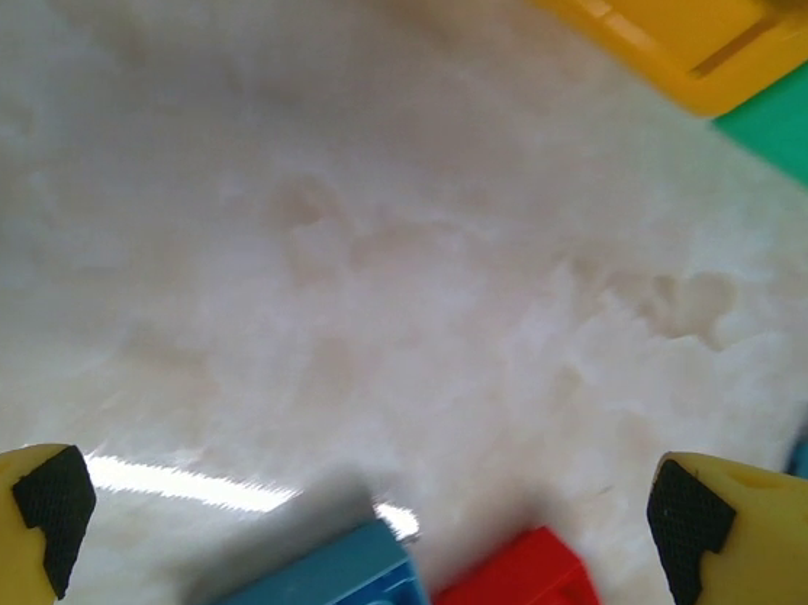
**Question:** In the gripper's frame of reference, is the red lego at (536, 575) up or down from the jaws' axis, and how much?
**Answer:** The up/down move of the end effector in its own frame that lines it up with the red lego at (536, 575) is 3.6 inches down.

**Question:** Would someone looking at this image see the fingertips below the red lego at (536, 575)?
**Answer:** No.

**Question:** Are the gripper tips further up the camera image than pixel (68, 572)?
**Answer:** Yes.

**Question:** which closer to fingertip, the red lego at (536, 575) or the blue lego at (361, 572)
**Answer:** Measured against the red lego at (536, 575) and the blue lego at (361, 572), the gripper tips sit closer to the blue lego.

